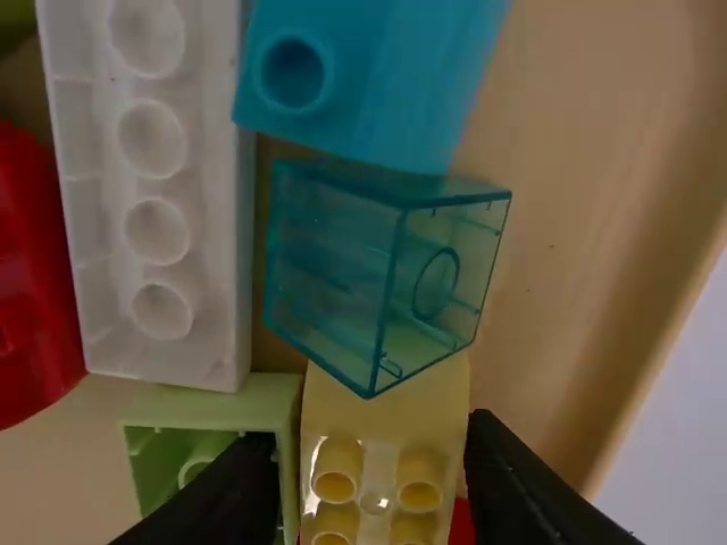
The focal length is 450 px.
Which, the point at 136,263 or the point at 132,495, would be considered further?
the point at 132,495

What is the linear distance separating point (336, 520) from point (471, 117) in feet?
0.268

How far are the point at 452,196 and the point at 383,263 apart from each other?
15 mm

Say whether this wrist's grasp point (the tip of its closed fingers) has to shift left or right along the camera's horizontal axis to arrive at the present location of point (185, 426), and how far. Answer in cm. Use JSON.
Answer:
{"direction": "left", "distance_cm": 3.5}

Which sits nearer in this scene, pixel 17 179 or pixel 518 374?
pixel 17 179

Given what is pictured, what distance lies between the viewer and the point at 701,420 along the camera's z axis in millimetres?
101

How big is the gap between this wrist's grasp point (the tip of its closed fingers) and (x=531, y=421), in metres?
0.037

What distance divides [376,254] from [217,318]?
3.6 cm

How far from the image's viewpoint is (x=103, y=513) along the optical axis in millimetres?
126

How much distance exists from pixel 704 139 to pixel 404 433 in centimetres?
7.5

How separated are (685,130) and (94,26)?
9.9cm

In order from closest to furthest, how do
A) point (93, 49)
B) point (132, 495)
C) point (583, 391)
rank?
point (93, 49) < point (583, 391) < point (132, 495)

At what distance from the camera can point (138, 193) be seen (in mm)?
76

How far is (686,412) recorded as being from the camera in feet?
0.330

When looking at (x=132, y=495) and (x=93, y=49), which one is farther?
(x=132, y=495)

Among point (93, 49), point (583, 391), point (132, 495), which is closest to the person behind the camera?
point (93, 49)

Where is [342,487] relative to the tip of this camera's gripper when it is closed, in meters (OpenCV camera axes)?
(-0.006, 0.006, -0.010)

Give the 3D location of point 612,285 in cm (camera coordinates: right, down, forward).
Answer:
(4.8, 0.2, 8.9)

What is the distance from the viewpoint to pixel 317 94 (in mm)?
54

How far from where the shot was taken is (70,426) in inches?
4.53

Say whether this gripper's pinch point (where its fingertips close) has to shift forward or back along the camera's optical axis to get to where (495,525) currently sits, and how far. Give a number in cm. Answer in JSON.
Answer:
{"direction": "back", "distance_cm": 1.9}

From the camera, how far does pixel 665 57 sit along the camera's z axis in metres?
0.074

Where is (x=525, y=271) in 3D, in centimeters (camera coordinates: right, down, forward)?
(3.1, -0.1, 9.0)

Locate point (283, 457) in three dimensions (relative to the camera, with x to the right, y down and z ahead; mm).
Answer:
(-17, 34, 84)

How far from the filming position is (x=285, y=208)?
3.02 inches

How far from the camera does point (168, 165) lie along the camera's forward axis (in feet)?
0.239

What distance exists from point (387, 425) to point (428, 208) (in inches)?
1.66
